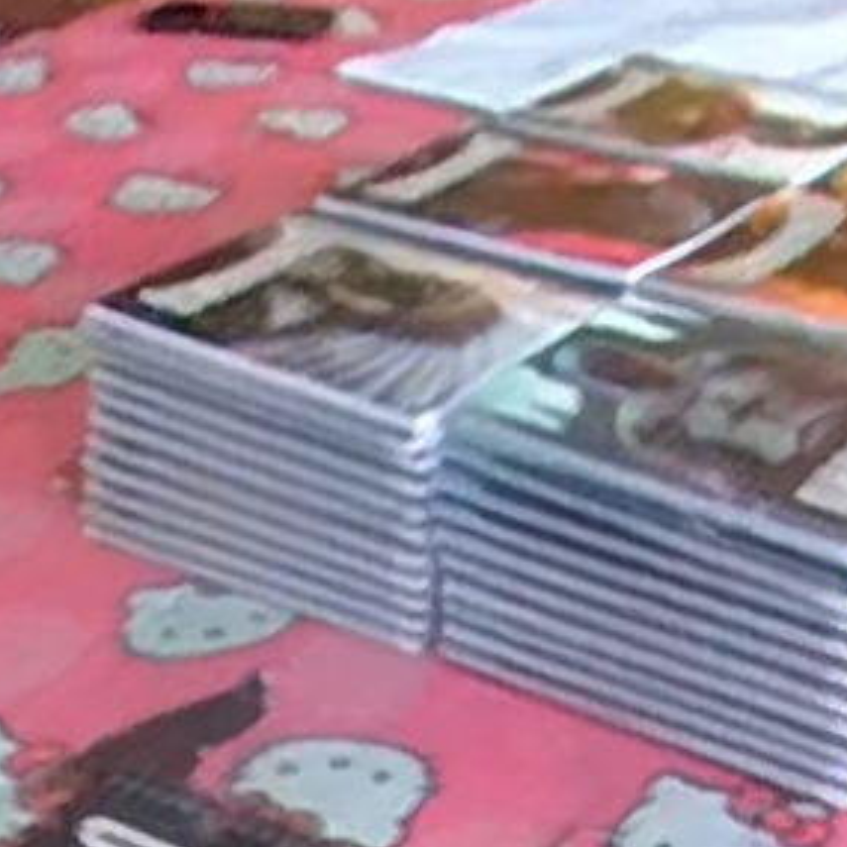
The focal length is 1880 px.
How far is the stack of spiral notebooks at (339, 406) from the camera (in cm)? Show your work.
Endpoints: (88, 522), (601, 297)
True size ≈ 26.4 cm
Apparent size = √((601 − 88)² + (522 − 297)²) = 560 px
Depth = focal length × true size / apparent size = 1880 × 26.4 / 560 = 88.6 cm
